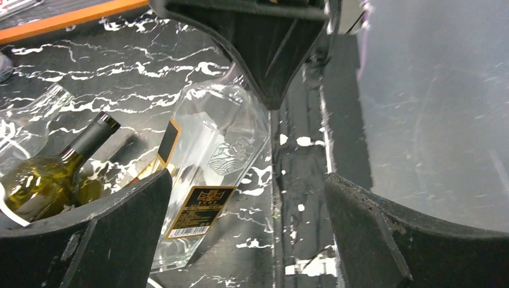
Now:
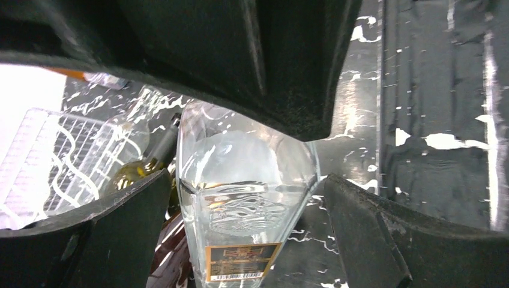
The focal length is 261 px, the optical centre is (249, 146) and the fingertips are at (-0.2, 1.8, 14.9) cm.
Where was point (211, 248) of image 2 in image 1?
[195, 188]
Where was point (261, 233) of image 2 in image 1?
[229, 174]
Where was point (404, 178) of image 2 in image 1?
[286, 164]
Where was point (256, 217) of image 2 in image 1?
[235, 157]
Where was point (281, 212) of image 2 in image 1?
[248, 155]
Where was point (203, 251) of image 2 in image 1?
[185, 193]
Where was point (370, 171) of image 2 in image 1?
[266, 160]
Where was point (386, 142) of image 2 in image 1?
[274, 143]
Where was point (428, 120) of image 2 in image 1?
[297, 129]
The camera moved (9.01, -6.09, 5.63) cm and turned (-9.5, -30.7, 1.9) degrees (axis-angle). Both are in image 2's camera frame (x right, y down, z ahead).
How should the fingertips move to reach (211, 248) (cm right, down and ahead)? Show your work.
Same point in image 1: (195, 188)
Lens distortion: small
With the camera's turn undone = (195, 188) rotated by (9.5, 30.7, -1.9) degrees = (340, 143)
Shift in x = 340 − 211 = 129 px
Pixels from centre = 340 − 249 = 91 px
Depth = (focal length × move right − pixels from centre × move ahead) / shift = (261 × 9.01 − 91 × 5.63) / 129 = (2351.61 − 512.33) / 129 = 1839.28 / 129 = 14.3 cm
Right of the camera = (x − centre x) × depth / focal length = (211 − 249) × 14.3 / 261 = -2.1 cm
Down from the camera = (y − centre y) × depth / focal length = (248 − 146) × 14.3 / 261 = 5.6 cm
Offset = (right, down, depth) − fingertips = (-2.1, 5.6, 14.3) − (-0.2, 1.8, 14.9) = (-1.9, 3.8, -0.6) cm
If I closed now, would that point be between the fingertips? no
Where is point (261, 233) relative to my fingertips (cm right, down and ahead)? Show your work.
Same point in image 1: (229, 174)
Lens distortion: small
With the camera's turn undone = (229, 174) rotated by (9.5, 30.7, -1.9) degrees = (379, 128)
Shift in x = 379 − 261 = 118 px
Pixels from centre = 379 − 249 = 130 px
Depth = (focal length × move right − pixels from centre × move ahead) / shift = (261 × 9.01 − 130 × 5.63) / 118 = (2351.61 − 731.9) / 118 = 1619.71 / 118 = 13.7 cm
Right of the camera = (x − centre x) × depth / focal length = (261 − 249) × 13.7 / 261 = 0.6 cm
Down from the camera = (y − centre y) × depth / focal length = (233 − 146) × 13.7 / 261 = 4.6 cm
Offset = (right, down, depth) − fingertips = (0.6, 4.6, 13.7) − (-0.2, 1.8, 14.9) = (0.8, 2.8, -1.2) cm
If I closed now, would that point be between the fingertips? maybe
